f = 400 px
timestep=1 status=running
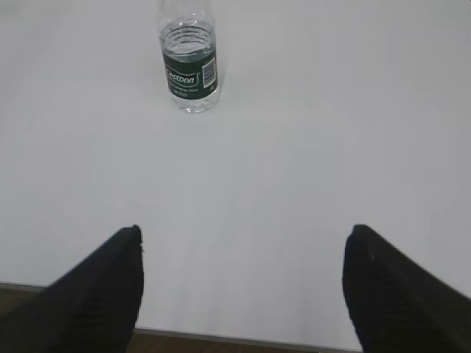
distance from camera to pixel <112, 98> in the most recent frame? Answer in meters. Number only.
0.476
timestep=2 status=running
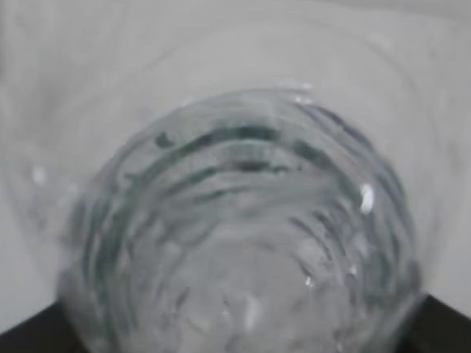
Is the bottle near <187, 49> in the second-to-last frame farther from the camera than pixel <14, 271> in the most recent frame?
yes
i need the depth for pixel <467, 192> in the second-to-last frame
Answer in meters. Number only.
0.396
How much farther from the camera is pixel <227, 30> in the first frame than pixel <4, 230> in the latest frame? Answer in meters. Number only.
0.316
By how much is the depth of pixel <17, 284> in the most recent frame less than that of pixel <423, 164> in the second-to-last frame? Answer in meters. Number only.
0.200
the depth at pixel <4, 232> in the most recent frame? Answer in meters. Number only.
0.237
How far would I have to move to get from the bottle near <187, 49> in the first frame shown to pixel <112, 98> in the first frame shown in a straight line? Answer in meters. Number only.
0.136
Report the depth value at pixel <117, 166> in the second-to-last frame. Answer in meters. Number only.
0.419
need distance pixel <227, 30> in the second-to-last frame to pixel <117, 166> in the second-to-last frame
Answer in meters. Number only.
0.264
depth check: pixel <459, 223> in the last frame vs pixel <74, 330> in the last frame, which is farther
pixel <459, 223> in the last frame
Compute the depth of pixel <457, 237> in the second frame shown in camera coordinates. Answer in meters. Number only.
0.217
